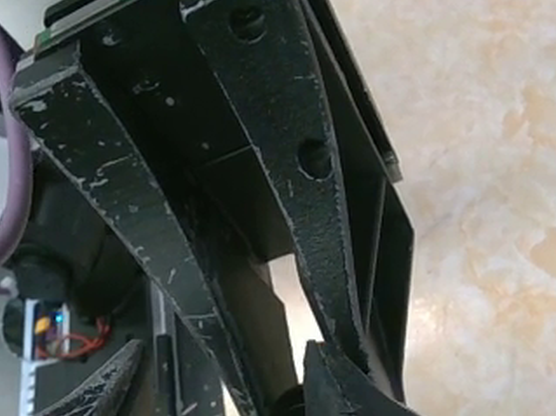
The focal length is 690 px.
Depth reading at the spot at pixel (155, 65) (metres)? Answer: The depth is 0.159m.
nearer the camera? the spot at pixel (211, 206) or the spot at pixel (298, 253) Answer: The spot at pixel (298, 253) is nearer the lens.
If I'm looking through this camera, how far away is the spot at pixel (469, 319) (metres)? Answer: 0.456m.
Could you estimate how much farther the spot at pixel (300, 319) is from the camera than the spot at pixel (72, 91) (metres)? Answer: Roughly 0.346m.
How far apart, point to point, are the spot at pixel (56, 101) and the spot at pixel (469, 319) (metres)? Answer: Roughly 0.367m.
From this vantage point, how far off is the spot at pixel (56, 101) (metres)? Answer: 0.149m from the camera.
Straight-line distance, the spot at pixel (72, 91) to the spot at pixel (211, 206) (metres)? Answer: I'd say 0.055m.
